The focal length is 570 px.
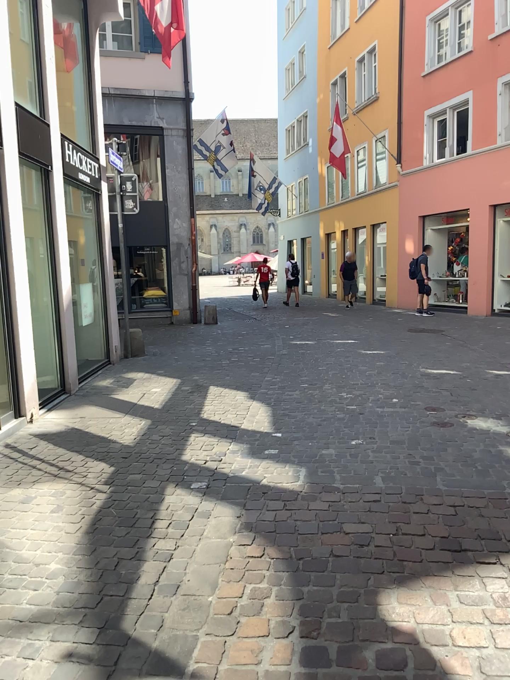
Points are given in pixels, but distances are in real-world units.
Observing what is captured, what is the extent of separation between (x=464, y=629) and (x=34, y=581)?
5.69 ft

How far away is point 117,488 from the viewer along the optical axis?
11.3 feet

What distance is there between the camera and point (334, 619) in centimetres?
210

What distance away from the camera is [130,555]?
2654 mm

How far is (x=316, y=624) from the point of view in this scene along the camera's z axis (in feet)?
6.84

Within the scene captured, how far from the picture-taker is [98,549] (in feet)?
8.85

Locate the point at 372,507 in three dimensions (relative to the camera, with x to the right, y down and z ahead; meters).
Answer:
(0.62, 0.91, 3.04)

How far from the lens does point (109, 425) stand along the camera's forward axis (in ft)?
15.9

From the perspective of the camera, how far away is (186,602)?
7.46 ft

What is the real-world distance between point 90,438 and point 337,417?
2.04m

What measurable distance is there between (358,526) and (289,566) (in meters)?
0.50

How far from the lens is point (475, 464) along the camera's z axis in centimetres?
362

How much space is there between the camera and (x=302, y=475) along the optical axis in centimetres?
356

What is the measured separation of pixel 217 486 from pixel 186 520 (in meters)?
0.49

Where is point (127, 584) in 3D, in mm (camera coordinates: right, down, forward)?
(-548, 1050, 2418)

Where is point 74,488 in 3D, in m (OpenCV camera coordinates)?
(-1.10, 0.92, 3.44)
